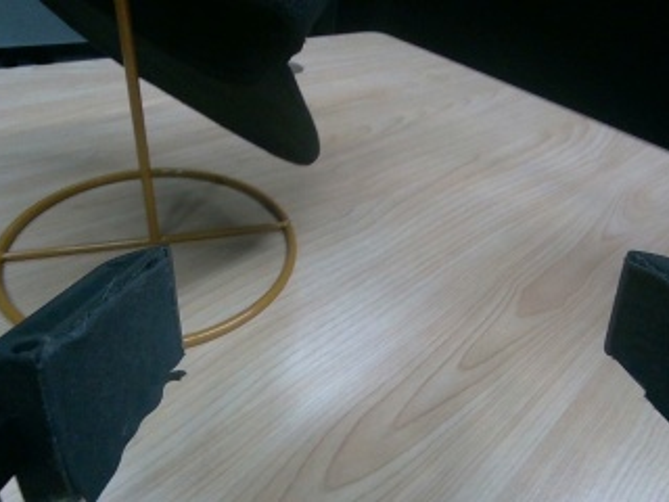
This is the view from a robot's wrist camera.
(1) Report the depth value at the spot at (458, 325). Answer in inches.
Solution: The camera is 9.6 in from the spot at (458, 325).
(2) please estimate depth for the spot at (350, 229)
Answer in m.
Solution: It's 0.301 m away.
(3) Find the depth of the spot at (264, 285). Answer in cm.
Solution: Close to 25.0 cm.
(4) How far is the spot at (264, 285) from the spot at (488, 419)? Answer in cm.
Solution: Around 13.1 cm.
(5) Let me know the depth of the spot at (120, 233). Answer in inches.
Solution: Somewhere near 10.7 in.
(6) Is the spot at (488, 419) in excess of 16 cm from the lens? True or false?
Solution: True
